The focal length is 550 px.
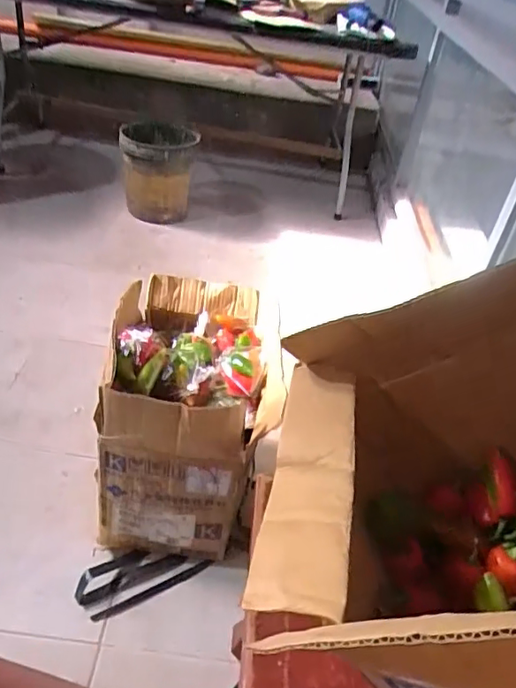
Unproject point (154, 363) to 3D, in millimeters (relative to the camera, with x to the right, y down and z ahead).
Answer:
(-188, 36, 997)

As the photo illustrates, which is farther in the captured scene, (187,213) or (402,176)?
(402,176)

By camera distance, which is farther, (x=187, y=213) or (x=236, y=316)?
(x=187, y=213)

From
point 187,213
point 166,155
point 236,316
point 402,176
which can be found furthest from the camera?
point 402,176

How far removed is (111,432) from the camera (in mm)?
926

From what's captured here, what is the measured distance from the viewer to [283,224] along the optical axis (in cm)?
220.8

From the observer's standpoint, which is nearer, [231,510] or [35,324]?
[231,510]

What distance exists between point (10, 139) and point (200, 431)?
2272 mm

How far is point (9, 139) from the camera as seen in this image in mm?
2560

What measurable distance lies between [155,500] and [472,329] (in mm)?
715

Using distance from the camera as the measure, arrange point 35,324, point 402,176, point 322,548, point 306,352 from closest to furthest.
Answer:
point 322,548
point 306,352
point 35,324
point 402,176

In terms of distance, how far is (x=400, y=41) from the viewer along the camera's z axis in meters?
2.29

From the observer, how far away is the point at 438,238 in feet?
8.20

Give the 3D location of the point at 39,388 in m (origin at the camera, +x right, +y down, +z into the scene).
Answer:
(-0.558, 0.114, 1.407)

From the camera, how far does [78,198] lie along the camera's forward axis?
7.571 feet

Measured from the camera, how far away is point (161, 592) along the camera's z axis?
108.2cm

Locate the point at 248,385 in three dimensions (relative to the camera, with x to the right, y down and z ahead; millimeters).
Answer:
(-17, 75, 1013)

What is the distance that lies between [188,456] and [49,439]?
563 mm

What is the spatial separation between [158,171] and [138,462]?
1457 mm

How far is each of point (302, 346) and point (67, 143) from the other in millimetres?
2560

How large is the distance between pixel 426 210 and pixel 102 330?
4.871ft

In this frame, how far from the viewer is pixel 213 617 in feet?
3.47

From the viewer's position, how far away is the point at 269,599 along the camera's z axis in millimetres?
381
